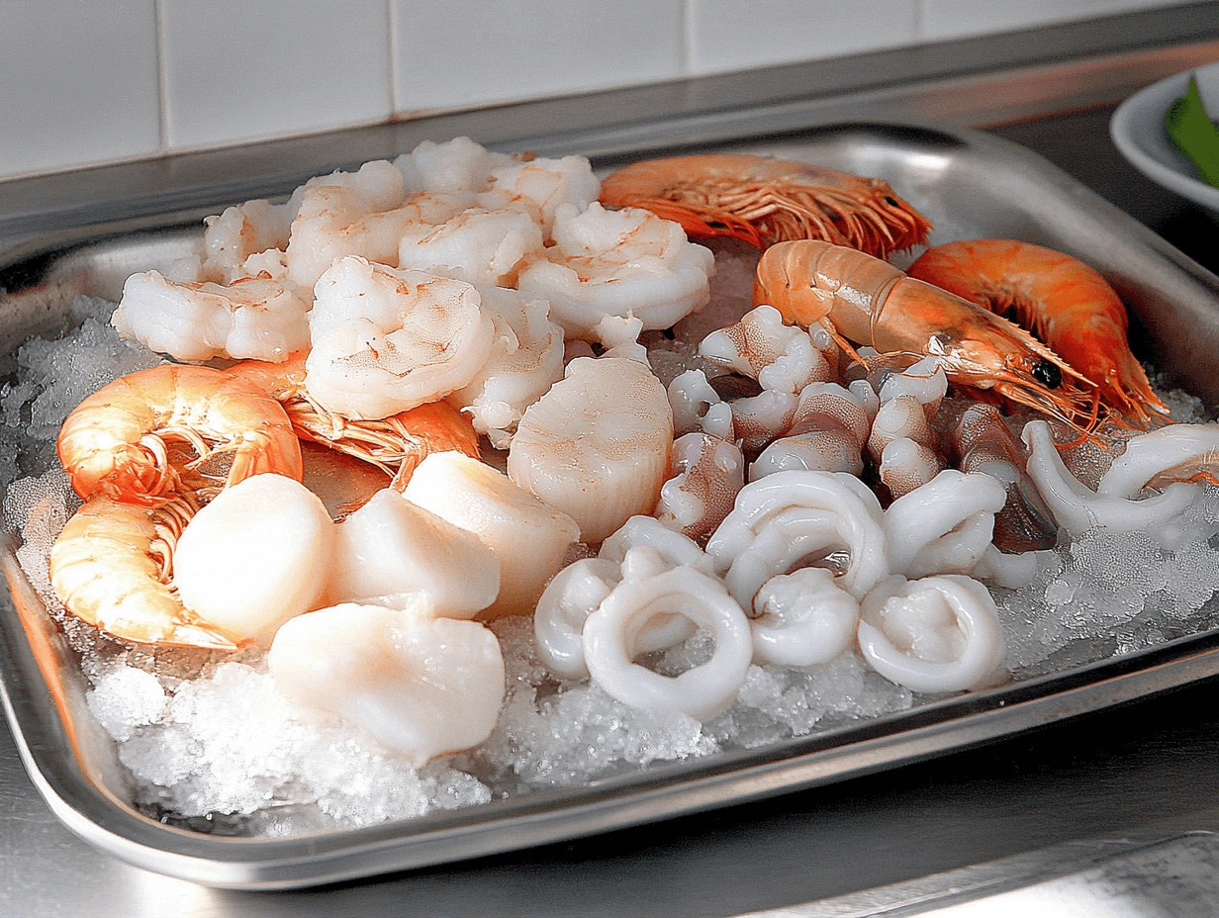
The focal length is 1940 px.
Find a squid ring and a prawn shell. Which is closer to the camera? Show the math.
Squid ring: pixel (660, 601), depth ≈ 45.2 cm
Prawn shell: pixel (767, 200), depth ≈ 64.8 cm
Comparison: 45.2 < 64.8
Closer to the camera: squid ring
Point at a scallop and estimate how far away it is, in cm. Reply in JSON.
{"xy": [597, 445], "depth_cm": 49.4}
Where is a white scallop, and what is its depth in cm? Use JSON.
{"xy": [255, 556], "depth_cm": 44.6}
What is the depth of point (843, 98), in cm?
75.4
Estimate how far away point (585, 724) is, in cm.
44.2
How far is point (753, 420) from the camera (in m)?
0.527
